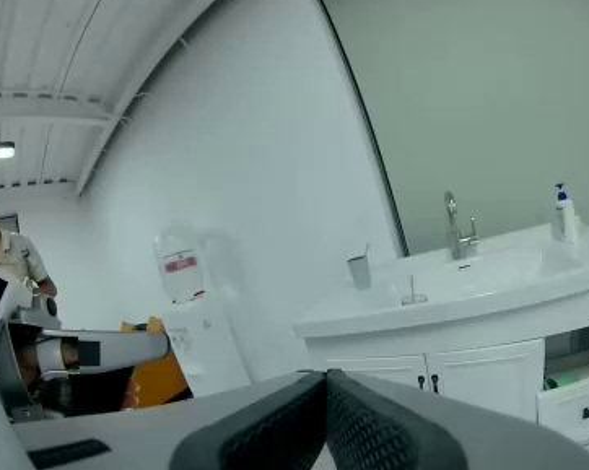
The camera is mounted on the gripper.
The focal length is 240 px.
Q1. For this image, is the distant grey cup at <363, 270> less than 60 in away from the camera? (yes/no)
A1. yes

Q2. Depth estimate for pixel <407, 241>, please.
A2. It's 40.7 in away.

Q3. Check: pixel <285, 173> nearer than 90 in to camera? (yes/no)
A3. yes

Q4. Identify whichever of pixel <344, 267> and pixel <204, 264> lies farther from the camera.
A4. The more distant is pixel <204, 264>.

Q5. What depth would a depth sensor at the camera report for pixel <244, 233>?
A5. Around 56.4 in.

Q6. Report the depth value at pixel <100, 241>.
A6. Maybe 121.0 in.

